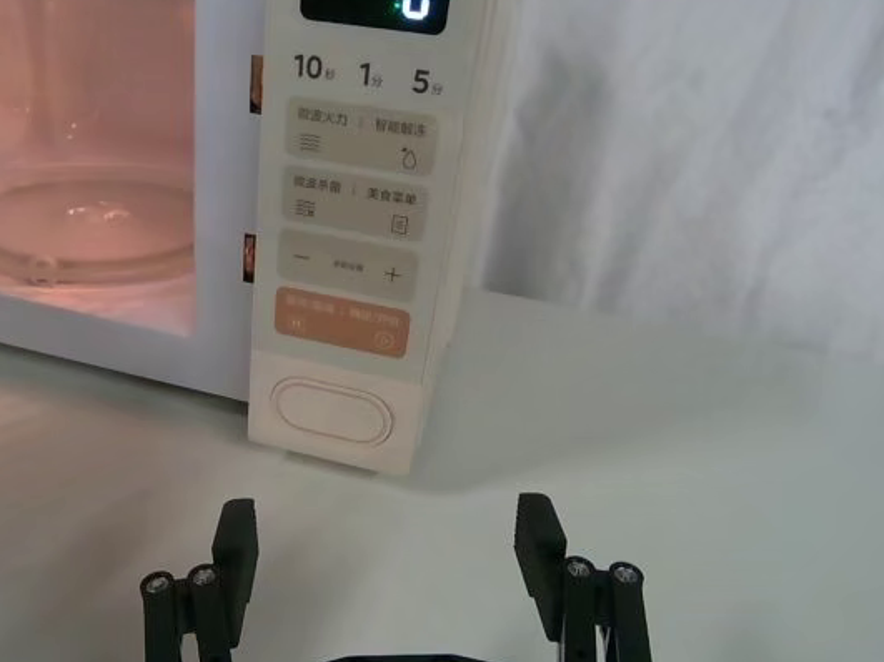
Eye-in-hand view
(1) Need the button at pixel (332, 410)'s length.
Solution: 0.058 meters
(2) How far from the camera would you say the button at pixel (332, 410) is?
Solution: 0.303 meters
